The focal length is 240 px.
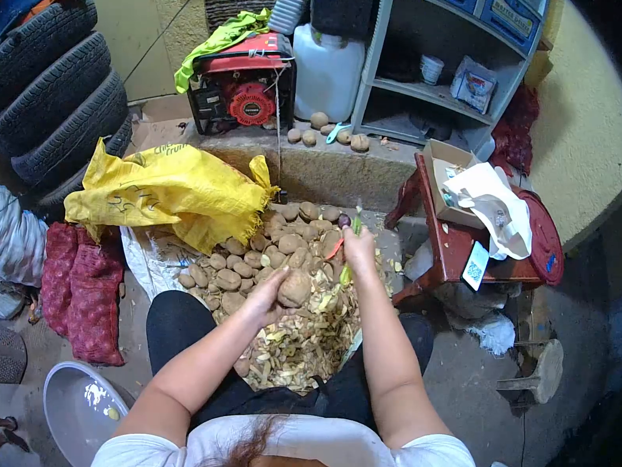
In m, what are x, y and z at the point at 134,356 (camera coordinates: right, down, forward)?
(-0.700, 0.508, 0.693)

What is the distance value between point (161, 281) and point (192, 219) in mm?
260

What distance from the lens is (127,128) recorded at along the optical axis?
0.841 meters

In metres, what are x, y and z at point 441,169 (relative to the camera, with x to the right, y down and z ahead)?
(0.444, -0.214, 0.713)

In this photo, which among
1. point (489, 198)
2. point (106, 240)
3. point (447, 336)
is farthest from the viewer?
point (447, 336)

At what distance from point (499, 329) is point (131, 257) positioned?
5.450 ft

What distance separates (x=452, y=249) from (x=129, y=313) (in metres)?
1.192

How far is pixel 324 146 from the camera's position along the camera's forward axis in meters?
0.834

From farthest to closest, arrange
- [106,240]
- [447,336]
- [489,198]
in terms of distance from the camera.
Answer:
1. [447,336]
2. [106,240]
3. [489,198]

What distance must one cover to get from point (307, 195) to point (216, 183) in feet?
1.550

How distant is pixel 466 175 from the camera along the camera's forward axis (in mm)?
665

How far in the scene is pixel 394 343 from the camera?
341 mm

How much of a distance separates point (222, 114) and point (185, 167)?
0.271 metres

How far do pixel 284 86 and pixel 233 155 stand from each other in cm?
32.0

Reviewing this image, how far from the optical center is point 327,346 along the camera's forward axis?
735mm

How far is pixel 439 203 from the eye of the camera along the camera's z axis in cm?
61.3

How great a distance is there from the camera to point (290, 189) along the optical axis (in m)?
1.014

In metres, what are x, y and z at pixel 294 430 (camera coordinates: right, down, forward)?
(-0.011, 0.234, 0.218)

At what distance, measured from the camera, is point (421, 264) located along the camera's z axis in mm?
942

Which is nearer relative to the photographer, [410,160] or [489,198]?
[489,198]

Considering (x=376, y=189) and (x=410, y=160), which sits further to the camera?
(x=376, y=189)

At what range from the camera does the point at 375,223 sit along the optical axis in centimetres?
109.5
